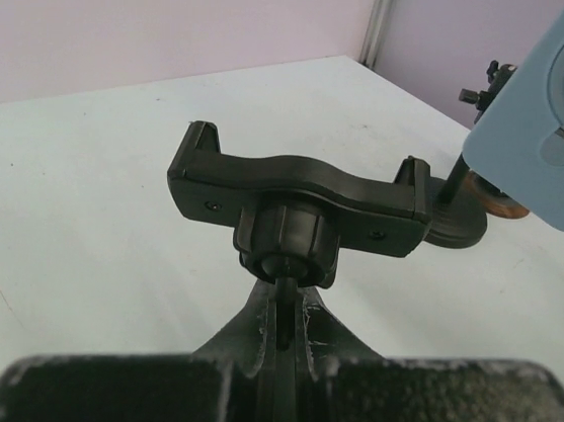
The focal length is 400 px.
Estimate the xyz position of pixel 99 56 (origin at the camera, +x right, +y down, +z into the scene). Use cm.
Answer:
(-25.4, -21.6, 56.1)

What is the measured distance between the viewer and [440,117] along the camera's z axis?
2.181 feet

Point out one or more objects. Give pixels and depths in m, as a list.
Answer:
- phone stand (300,192): 0.119 m

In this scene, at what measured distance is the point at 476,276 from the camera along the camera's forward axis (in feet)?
1.316

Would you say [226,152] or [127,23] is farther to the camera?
[127,23]

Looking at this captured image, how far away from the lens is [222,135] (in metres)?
0.530

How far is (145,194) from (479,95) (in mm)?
350

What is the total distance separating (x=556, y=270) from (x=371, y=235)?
411 mm

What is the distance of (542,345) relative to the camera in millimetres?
348

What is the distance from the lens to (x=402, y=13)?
2.530 feet

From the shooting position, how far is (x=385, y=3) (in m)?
0.782

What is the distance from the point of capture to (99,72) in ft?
1.880

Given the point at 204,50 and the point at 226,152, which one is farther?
the point at 204,50

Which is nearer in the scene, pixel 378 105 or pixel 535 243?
pixel 535 243

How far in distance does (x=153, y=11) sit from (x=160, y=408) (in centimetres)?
63.8

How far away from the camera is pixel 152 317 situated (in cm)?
31.6

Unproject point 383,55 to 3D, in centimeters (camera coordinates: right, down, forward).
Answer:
(21.5, -32.9, 83.5)

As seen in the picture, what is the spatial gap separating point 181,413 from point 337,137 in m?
0.560
